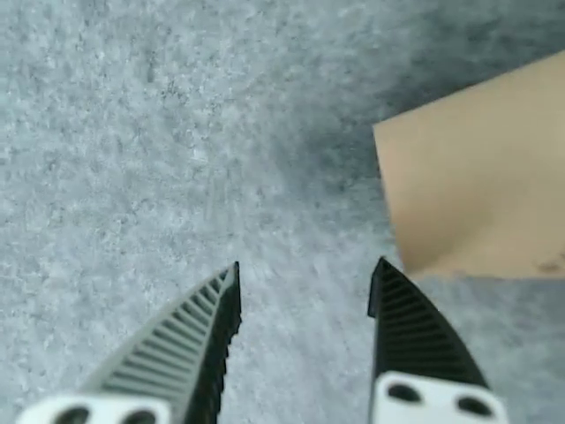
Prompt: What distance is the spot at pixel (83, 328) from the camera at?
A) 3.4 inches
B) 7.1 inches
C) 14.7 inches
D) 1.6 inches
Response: B

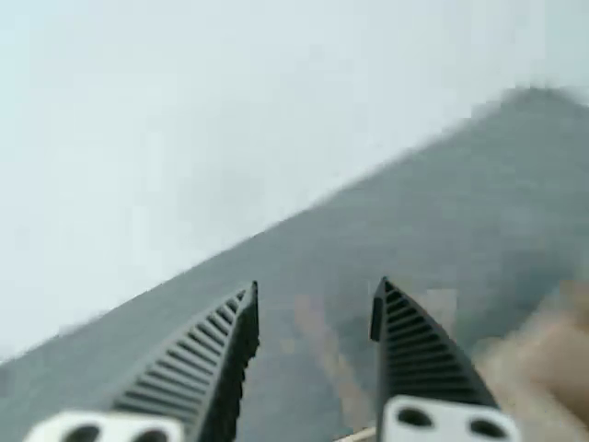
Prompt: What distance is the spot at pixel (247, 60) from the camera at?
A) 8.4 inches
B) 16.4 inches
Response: B

